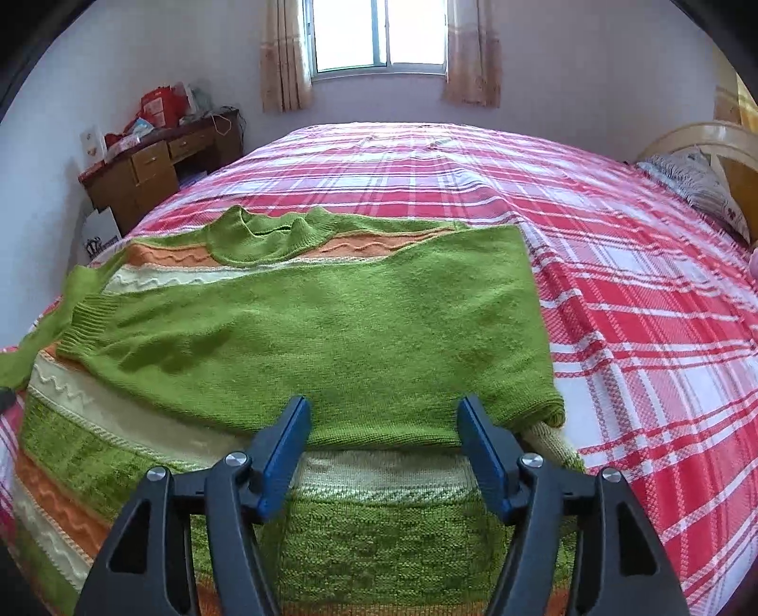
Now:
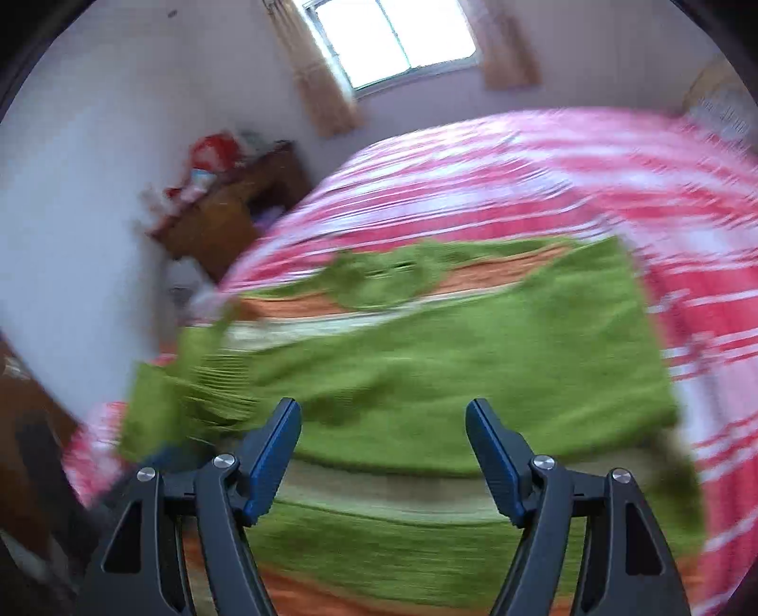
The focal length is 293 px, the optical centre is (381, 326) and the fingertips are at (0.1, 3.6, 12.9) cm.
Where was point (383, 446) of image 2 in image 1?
[206, 394]
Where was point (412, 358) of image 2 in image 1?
[259, 312]
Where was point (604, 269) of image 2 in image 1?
[488, 252]
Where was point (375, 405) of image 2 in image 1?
[211, 353]
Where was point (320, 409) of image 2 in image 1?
[162, 352]
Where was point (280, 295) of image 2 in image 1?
[166, 245]
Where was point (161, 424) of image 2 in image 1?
[33, 361]
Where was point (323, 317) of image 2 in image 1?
[196, 268]
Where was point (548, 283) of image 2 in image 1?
[423, 257]
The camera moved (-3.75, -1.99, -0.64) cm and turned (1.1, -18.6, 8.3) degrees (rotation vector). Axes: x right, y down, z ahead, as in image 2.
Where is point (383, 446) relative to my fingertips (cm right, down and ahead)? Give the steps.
Same point in image 1: (206, 394)
Lens distortion: too large to triangulate
Estimated depth ≈ 14.4 cm
Right of the camera ≈ 0.1 cm
Down from the camera ≈ 6.3 cm
From the fingertips = (right, down, depth) - fingertips = (0.1, 6.3, 14.4) - (0.1, 3.6, 12.9) = (0.0, 2.7, 1.5) cm
If I closed now, would that point be between the fingertips? no
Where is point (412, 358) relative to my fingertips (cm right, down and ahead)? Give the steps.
Same point in image 1: (259, 312)
Lens distortion: too large to triangulate
Estimated depth ≈ 19.5 cm
Right of the camera = (x - centre x) · depth / focal length = (412 - 381) · 19.5 / 293 = 2.1 cm
Down from the camera = (y - centre y) · depth / focal length = (358 - 326) · 19.5 / 293 = 2.1 cm
From the fingertips = (right, down, depth) - fingertips = (2.1, 2.1, 19.5) - (0.1, 3.6, 12.9) = (2.0, -1.5, 6.6) cm
If I closed now, would that point be between the fingertips? no
